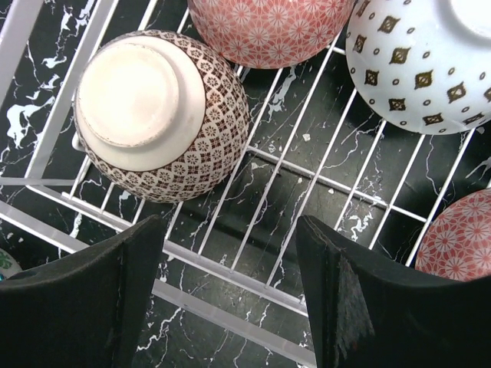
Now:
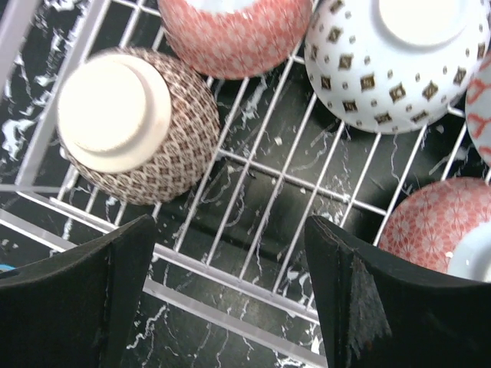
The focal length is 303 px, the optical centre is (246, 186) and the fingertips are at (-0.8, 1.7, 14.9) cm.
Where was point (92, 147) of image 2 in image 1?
[116, 142]
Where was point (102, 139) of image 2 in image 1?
[126, 132]
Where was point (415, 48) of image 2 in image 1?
[487, 44]
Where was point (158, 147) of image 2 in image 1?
[189, 144]
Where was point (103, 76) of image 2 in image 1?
[131, 62]
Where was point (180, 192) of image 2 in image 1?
[205, 191]
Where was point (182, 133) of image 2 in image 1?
[214, 128]
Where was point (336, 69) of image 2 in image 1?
[387, 63]
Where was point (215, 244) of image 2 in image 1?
[242, 248]
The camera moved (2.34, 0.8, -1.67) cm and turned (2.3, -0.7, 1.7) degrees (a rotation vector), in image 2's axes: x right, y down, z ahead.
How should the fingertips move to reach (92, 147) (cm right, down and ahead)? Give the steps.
In image 1: (116, 142)
Lens distortion: small
Corrected for the turn = (116, 142) rotated by (-2.3, 0.7, -1.7) degrees = (120, 158)
Shift in x = 120 - 92 = 28 px
Pixels from centre = 120 - 246 = -126 px
Depth = (focal length · move right - pixels from centre · move ahead) / shift = (303 · 2.34 - (-126) · (-1.67)) / 28 = (709.02 - 210.42) / 28 = 498.6 / 28 = 17.8 cm
Right of the camera = (x - centre x) · depth / focal length = (92 - 246) · 17.8 / 303 = -9.0 cm
Down from the camera = (y - centre y) · depth / focal length = (147 - 186) · 17.8 / 303 = -2.3 cm
From the fingertips = (right, down, depth) - fingertips = (-9.0, -2.3, 17.8) - (-0.8, 1.7, 14.9) = (-8.2, -4.0, 2.9) cm
Between the fingers? no
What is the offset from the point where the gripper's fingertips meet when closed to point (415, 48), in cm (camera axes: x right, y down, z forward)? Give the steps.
In image 1: (487, 44)
Lens distortion: small
Corrected for the turn = (487, 44) rotated by (-2.3, 0.7, -1.7) degrees = (484, 50)
Shift in x = 484 - 415 = 69 px
Pixels from centre = 484 - 246 = 238 px
Depth = (focal length · move right - pixels from centre · move ahead) / shift = (303 · 2.34 - 238 · (-1.67)) / 69 = (709.02 - (-397.46)) / 69 = 1106.48 / 69 = 16.0 cm
Right of the camera ≈ 9.0 cm
Down from the camera ≈ -7.5 cm
From the fingertips = (right, down, depth) - fingertips = (9.0, -7.5, 16.0) - (-0.8, 1.7, 14.9) = (9.8, -9.2, 1.1) cm
Between the fingers? no
